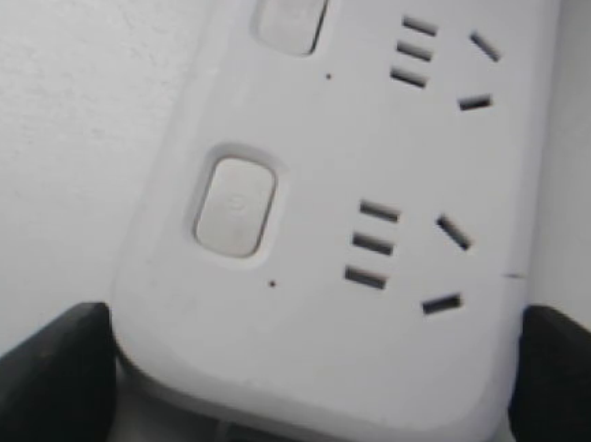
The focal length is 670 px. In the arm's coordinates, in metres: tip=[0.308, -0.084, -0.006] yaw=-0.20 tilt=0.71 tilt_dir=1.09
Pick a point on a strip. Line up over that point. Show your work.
Strip: pixel (326, 330)
Where the gripper would land: (319, 383)
Offset right in the image ≈ -0.004 m
Offset up in the image ≈ 0.006 m
Image right, in the arm's axes = (cos(yaw), sin(yaw)) = (cos(-0.20), sin(-0.20)) = (0.980, -0.199)
Image up, in the arm's axes = (-sin(yaw), cos(yaw)) = (0.199, 0.980)
Move = offset right × image right + offset up × image up = -0.004 × (0.980, -0.199) + 0.006 × (0.199, 0.980) = (-0.003, 0.007) m
Goal = tip + move = (0.308, -0.084) + (-0.003, 0.007) = (0.305, -0.077) m
Distance to move = √((-0.003)² + 0.007²) = 0.008 m
Lined up before moving (within 0.02 m)? 0.008 < 0.02, so yes
